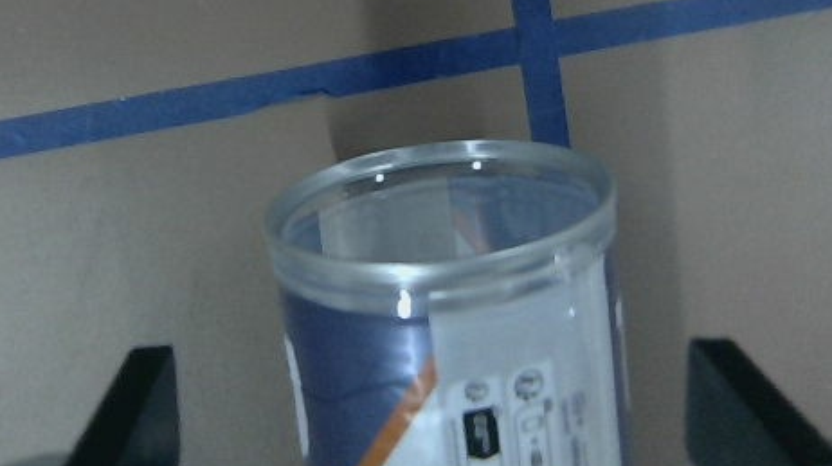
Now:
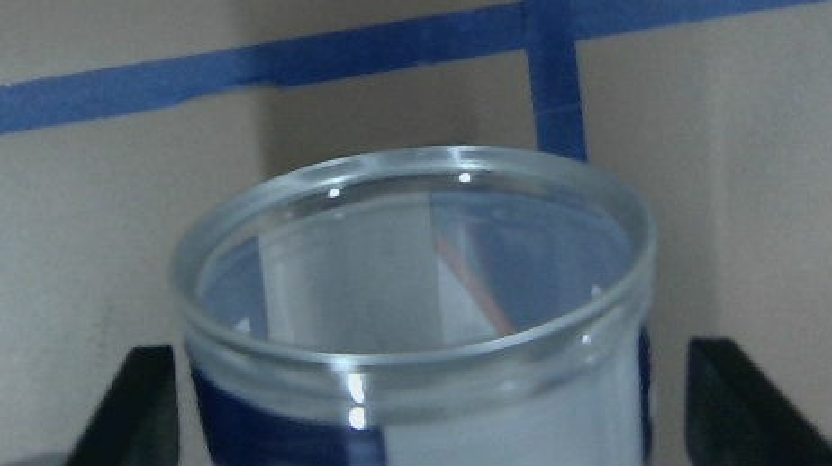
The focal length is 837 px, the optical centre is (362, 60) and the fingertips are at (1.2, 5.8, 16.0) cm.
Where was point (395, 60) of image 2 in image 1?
[419, 74]
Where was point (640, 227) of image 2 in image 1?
[605, 185]
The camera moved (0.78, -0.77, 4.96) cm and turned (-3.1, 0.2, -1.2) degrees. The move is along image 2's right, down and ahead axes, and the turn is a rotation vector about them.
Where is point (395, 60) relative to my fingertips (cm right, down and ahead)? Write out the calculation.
Same point in image 1: (419, 74)
Lens distortion: small
Corrected for the turn = (419, 74) rotated by (3.1, -0.2, 1.2) degrees = (416, 30)
Disparity in y = 30 - 60 = -30 px
Pixels from centre = 30 - 60 = -30 px
Depth = (focal length · move down - pixels from centre · move ahead) / disparity = (837 · (-0.77) - (-30) · 4.96) / (-30) = (-644.49 - (-148.8)) / (-30) = -495.69 / (-30) = 16.5 cm
Right of the camera = (x - centre x) · depth / focal length = (395 - 362) · 16.5 / 837 = 0.7 cm
Down from the camera = (y - centre y) · depth / focal length = (60 - 60) · 16.5 / 837 = 0.0 cm
Offset = (right, down, depth) - fingertips = (0.7, 0.0, 16.5) - (1.2, 5.8, 16.0) = (-0.5, -5.8, 0.5) cm
Would closing now pinch that exact spot? no
